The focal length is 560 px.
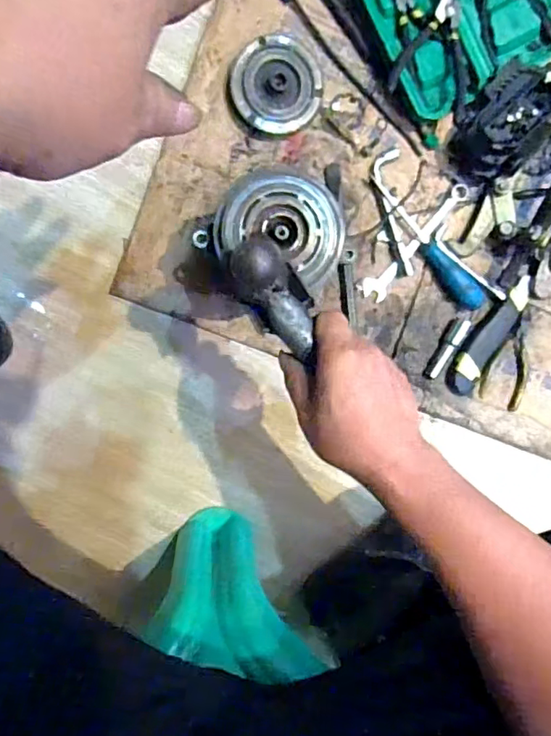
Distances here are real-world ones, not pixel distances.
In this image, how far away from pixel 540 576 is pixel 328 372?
0.17 metres

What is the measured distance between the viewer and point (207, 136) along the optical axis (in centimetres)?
63.9

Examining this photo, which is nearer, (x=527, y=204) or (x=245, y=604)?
(x=245, y=604)

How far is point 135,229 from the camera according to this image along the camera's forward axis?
0.64m

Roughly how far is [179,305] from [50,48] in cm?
50.8

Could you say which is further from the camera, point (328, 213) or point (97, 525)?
point (97, 525)

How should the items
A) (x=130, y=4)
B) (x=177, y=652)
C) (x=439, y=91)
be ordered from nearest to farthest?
(x=130, y=4) < (x=177, y=652) < (x=439, y=91)

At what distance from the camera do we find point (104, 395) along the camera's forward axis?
2.151ft

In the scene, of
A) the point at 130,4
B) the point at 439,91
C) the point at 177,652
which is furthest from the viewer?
the point at 439,91

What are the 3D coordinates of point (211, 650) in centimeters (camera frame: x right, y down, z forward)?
(-5.5, 24.3, 48.3)

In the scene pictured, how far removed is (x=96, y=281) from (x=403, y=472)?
0.44m

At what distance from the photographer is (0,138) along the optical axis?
0.14 m

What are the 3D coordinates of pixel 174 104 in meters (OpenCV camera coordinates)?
(-0.039, -0.102, 0.218)

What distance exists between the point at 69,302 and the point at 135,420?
0.16 meters

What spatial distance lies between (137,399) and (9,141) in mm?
536

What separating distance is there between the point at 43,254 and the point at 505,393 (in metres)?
0.58

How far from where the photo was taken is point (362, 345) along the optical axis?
392mm

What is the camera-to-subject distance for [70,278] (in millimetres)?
644

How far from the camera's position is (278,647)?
0.49 m

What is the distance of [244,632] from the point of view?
0.49 m

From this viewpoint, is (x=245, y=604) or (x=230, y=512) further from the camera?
(x=230, y=512)

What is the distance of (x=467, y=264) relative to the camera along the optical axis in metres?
0.68

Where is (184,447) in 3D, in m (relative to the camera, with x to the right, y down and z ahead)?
(-0.108, 0.095, 0.670)
